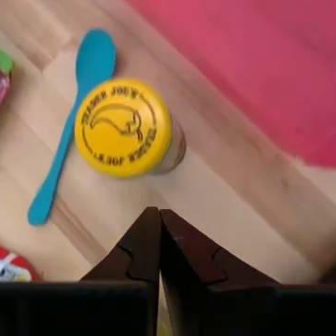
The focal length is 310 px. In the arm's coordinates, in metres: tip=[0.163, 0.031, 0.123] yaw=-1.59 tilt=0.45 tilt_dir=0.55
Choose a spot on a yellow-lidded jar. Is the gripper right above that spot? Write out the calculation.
Yellow-lidded jar: at (123, 128)
Where the gripper would land: (190, 195)
Error right in the picture ≈ -0.025 m
Error up in the picture ≈ 0.040 m
Picture right, in the arm's axes = (cos(yaw), sin(yaw)) = (cos(-1.59), sin(-1.59)) = (-0.019, -1.000)
Picture up, in the arm's axes = (-sin(yaw), cos(yaw)) = (1.000, -0.019)
Move = error right × picture right + error up × picture up = -0.025 × (-0.019, -1.000) + 0.040 × (1.000, -0.019) = (0.040, 0.024) m
Goal = tip + move = (0.163, 0.031) + (0.040, 0.024) = (0.203, 0.055) m
Distance to move = √(0.040² + 0.024²) = 0.047 m
Lined up (within 0.02 m)? 0.047 ≥ 0.02, so no
